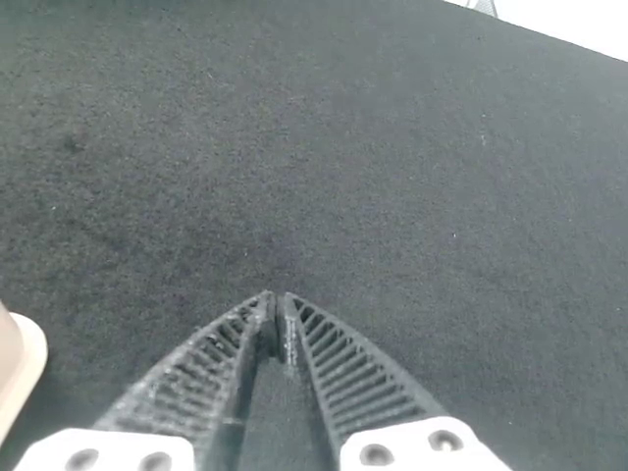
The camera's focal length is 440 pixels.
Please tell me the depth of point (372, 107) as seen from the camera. 25.3 cm.
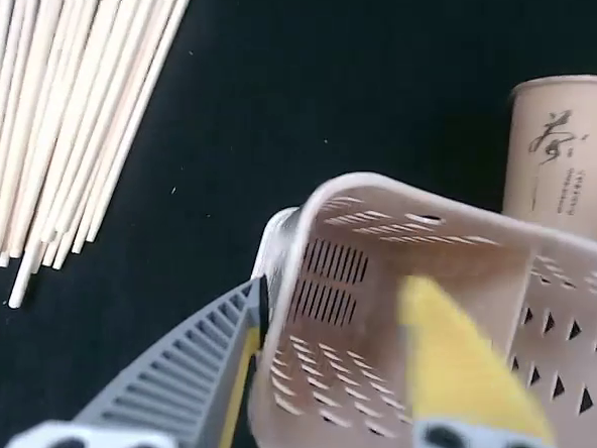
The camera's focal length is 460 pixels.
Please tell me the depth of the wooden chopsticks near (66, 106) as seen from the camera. 27.2 cm.
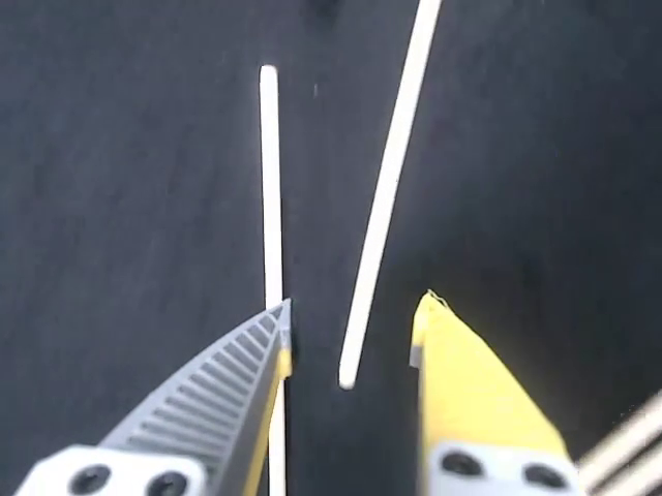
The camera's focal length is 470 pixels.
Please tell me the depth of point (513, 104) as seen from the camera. 15.5 cm.
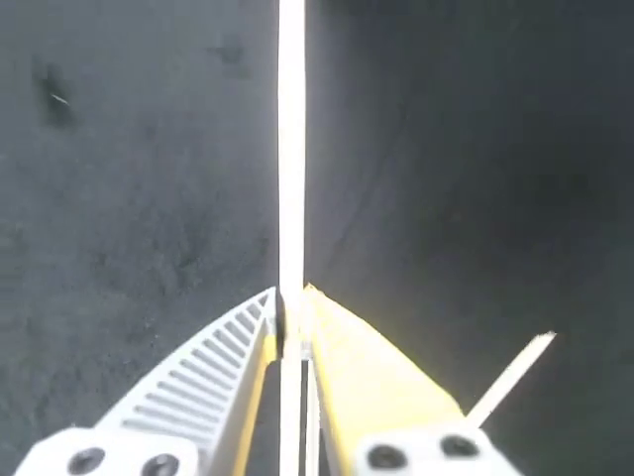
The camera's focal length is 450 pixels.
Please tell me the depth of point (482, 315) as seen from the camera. 24.6 cm.
